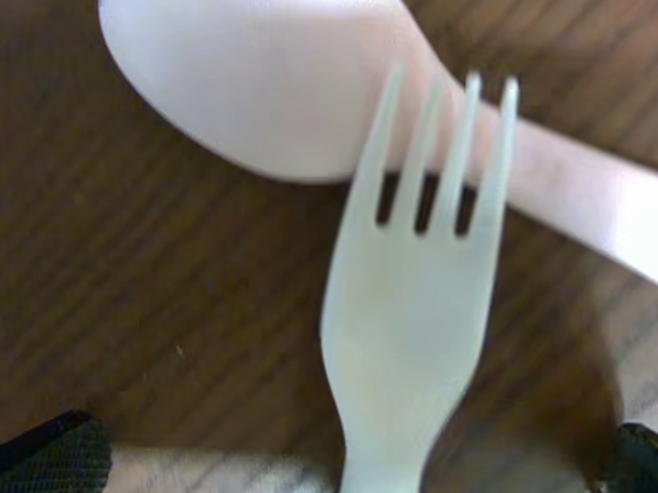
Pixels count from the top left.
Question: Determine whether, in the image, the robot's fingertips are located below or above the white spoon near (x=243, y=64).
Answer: Below.

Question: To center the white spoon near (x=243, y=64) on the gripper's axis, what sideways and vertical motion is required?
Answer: Left: 0.6 in; up: 2.5 in.

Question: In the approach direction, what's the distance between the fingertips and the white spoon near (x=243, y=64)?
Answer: 0.7 in.

